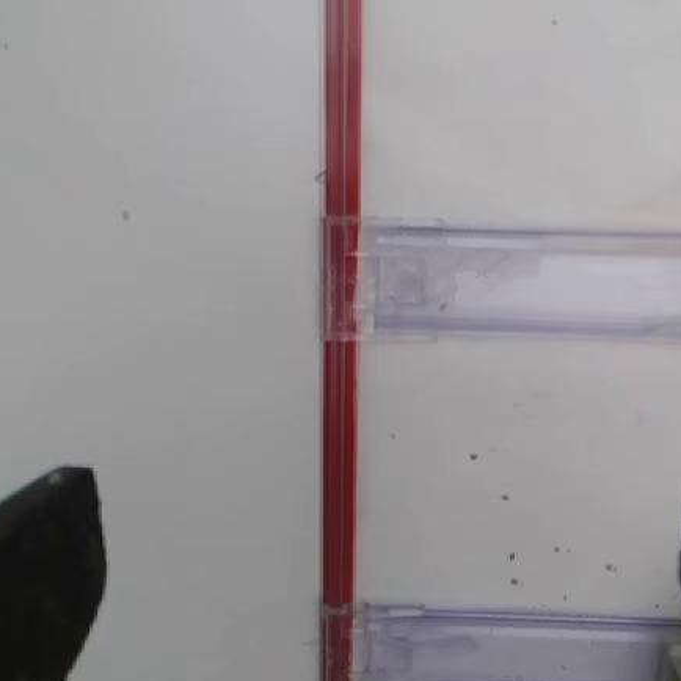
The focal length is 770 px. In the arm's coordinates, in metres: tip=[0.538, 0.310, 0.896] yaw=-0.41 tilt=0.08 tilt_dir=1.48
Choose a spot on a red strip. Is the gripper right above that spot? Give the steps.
Red strip: at (342, 361)
Where the gripper would land: (398, 310)
Offset right in the picture ≈ -0.018 m
Offset up in the picture ≈ -0.017 m
Picture right, in the arm's axes = (cos(yaw), sin(yaw)) = (cos(-0.41), sin(-0.41)) = (0.917, -0.399)
Picture up, in the arm's axes = (-sin(yaw), cos(yaw)) = (0.399, 0.917)
Move = offset right × picture right + offset up × picture up = -0.018 × (0.917, -0.399) + (-0.017) × (0.399, 0.917) = (-0.023, -0.008) m
New position = tip + move = (0.538, 0.310) + (-0.023, -0.008) = (0.515, 0.302) m
Distance to move = √((-0.023)² + (-0.008)²) = 0.024 m
Lined up (within 0.02 m)? 0.024 ≥ 0.02, so no
